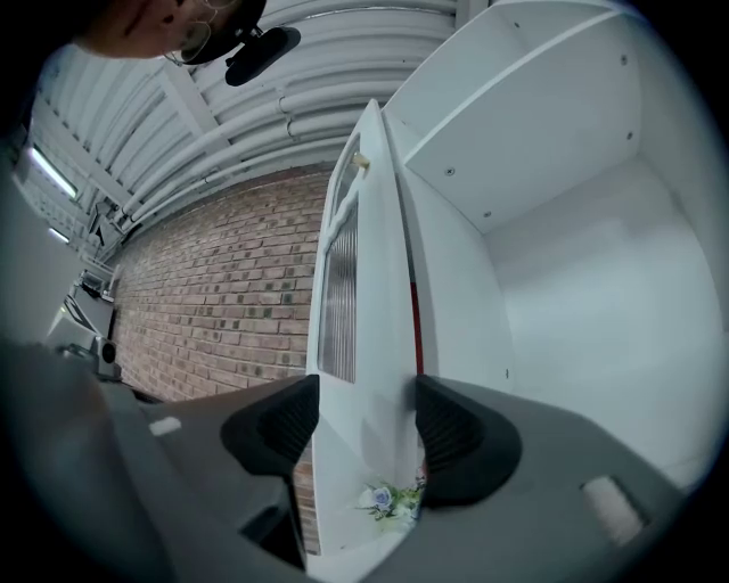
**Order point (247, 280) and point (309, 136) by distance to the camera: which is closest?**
Point (247, 280)

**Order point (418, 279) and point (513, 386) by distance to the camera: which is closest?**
Point (418, 279)

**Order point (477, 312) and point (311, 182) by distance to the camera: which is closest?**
Point (477, 312)

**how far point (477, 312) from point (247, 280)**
About 86.3 centimetres

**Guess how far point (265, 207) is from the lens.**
About 88.7 centimetres

